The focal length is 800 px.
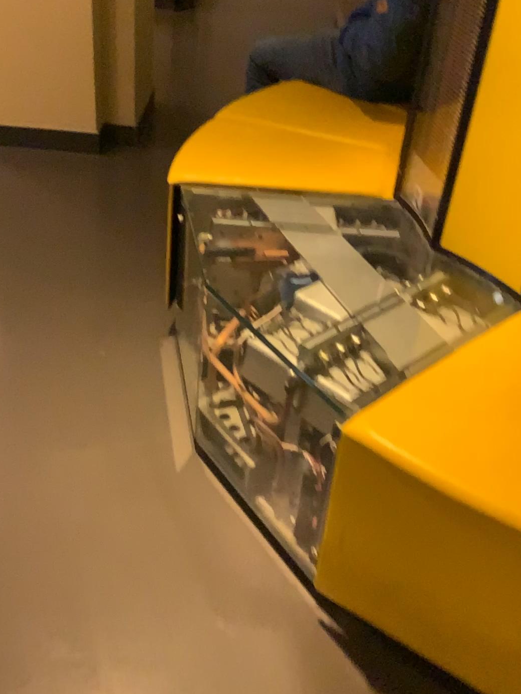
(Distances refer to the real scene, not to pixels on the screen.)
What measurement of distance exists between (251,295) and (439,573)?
0.78 metres

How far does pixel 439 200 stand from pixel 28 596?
49.6 inches

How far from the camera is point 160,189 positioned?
10.5 ft

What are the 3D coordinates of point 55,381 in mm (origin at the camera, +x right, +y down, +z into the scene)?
(-551, 94, 2143)

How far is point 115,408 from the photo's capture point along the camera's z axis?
2.09 meters

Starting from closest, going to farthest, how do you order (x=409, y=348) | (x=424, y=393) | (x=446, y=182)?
(x=424, y=393)
(x=409, y=348)
(x=446, y=182)

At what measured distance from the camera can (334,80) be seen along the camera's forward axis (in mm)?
2680

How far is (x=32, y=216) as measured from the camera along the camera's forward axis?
9.54 ft

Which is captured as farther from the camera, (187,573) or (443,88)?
(443,88)

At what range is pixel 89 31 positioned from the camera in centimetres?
311

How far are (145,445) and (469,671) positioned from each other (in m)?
0.93

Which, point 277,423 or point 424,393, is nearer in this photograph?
point 424,393

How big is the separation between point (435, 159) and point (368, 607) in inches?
41.6

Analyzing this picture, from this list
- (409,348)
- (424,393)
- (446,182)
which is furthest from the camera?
(446,182)

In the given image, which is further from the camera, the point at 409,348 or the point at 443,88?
the point at 443,88

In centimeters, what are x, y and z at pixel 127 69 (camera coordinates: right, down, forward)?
(-55, -114, 327)

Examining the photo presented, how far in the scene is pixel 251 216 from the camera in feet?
6.64

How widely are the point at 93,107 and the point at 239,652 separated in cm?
244

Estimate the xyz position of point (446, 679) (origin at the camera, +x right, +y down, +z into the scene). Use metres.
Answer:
(0.34, 0.60, 1.49)

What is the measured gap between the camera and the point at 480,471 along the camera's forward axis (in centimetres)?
127

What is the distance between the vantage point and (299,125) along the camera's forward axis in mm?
2487

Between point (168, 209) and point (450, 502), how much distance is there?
1.28 m

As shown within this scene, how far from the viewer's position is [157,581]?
1649 millimetres
